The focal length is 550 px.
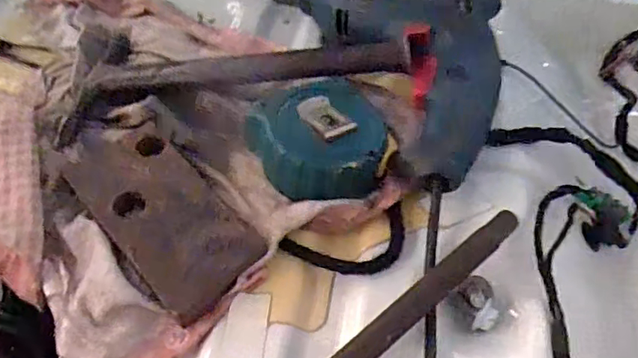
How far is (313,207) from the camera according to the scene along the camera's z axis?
1.040 ft

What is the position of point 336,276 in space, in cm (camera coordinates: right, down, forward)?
(1.0, 5.6, 31.3)

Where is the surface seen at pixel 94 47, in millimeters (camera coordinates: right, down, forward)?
(-164, -96, 416)

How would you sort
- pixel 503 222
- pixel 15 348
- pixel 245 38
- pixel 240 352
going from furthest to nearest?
1. pixel 245 38
2. pixel 15 348
3. pixel 503 222
4. pixel 240 352

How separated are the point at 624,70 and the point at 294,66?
331 mm

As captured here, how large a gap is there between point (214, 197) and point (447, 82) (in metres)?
0.165

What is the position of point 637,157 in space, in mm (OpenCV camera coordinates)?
(265, -18, 445)

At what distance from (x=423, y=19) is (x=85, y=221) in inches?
10.05

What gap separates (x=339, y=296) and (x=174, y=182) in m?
0.118

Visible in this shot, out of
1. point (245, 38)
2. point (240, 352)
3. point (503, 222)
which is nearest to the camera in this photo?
point (240, 352)

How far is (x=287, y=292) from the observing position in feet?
0.987

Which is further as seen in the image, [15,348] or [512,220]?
[15,348]

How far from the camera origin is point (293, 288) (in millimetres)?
303

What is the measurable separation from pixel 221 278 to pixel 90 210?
0.091 metres

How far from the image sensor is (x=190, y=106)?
0.375 m

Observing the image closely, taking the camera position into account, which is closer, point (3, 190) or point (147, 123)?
point (3, 190)

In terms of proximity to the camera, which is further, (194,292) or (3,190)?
(3,190)

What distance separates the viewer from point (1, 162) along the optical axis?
328mm

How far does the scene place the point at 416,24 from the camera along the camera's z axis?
0.383m

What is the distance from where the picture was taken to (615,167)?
37.7 cm

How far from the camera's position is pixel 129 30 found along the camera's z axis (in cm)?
44.2

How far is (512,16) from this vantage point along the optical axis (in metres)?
0.498

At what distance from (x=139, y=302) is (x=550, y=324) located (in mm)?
220
